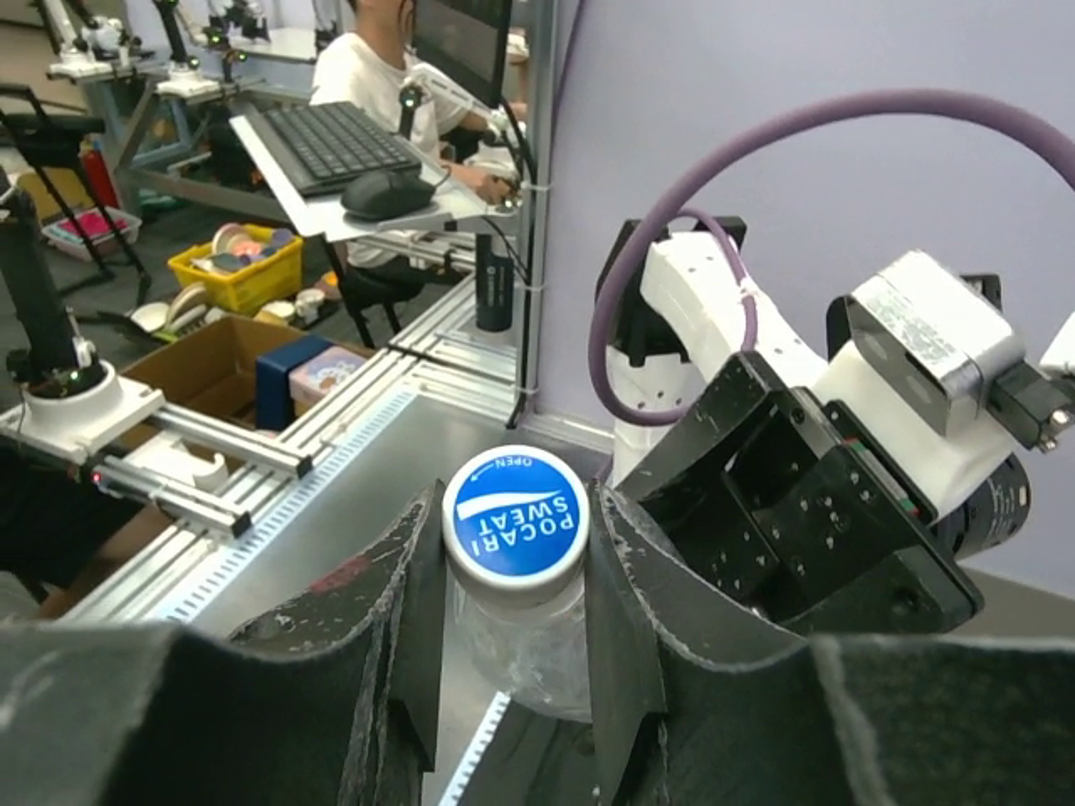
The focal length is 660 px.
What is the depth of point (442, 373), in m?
1.121
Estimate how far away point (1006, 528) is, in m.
0.270
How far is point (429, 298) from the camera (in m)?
1.878
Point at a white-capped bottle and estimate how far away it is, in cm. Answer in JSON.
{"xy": [516, 507], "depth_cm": 12.7}
